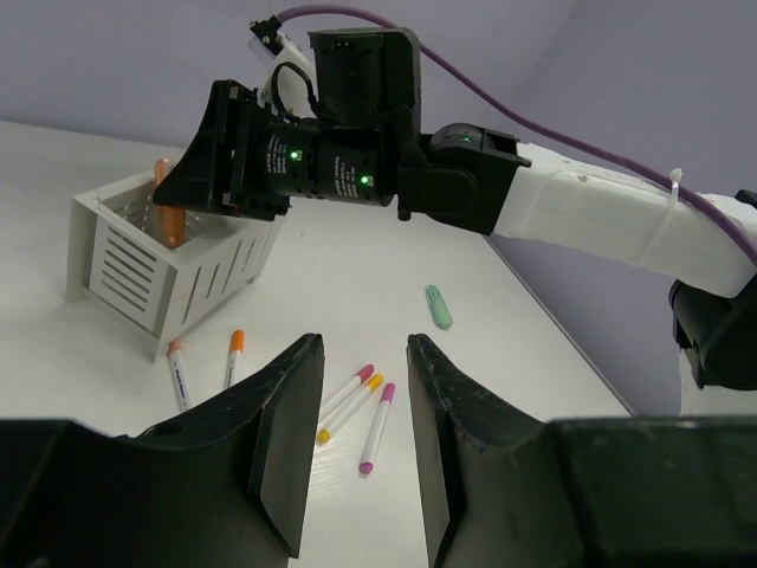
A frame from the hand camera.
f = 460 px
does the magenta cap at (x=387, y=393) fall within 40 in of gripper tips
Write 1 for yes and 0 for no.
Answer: 1
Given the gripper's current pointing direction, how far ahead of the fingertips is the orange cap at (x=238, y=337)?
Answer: 19.5 cm
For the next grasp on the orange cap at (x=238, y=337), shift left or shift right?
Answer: Left
